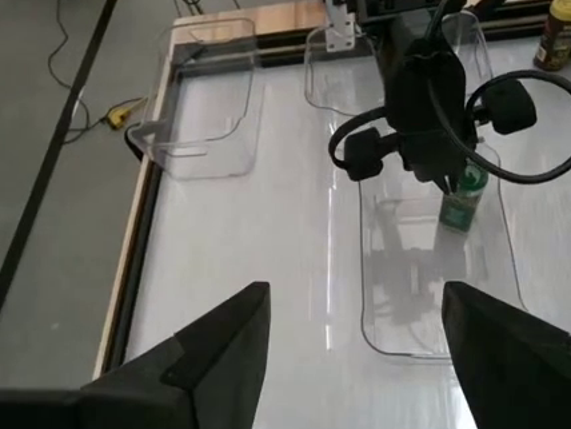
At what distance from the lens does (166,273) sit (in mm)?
639

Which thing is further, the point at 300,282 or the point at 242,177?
the point at 242,177

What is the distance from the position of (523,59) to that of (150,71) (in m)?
1.94

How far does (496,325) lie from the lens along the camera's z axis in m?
0.08

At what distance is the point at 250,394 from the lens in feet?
0.29

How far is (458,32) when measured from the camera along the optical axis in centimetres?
70.2

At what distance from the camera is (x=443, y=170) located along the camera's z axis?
1.298 feet

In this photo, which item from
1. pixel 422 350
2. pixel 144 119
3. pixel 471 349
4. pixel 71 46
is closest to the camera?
pixel 471 349

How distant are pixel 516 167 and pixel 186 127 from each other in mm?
541

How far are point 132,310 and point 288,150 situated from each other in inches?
13.15

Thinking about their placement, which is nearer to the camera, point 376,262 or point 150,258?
point 376,262

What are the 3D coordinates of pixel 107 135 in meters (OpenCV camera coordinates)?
(-0.819, -0.363, 2.065)

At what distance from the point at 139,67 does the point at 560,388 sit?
2478 mm

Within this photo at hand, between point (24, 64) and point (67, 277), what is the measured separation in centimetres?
145.1

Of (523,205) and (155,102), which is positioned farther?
(155,102)

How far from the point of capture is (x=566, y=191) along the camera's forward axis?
56.4cm

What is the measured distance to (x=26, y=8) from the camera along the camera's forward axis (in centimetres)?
279.2

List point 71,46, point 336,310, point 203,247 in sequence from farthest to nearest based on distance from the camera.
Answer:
point 71,46 > point 203,247 > point 336,310

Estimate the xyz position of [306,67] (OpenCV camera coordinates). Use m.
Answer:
(0.035, -0.241, 0.713)

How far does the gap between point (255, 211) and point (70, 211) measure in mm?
1495

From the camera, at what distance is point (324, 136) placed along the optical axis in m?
0.70

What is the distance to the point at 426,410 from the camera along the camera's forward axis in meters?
0.48

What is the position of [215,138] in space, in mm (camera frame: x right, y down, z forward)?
(-99, -108, 629)
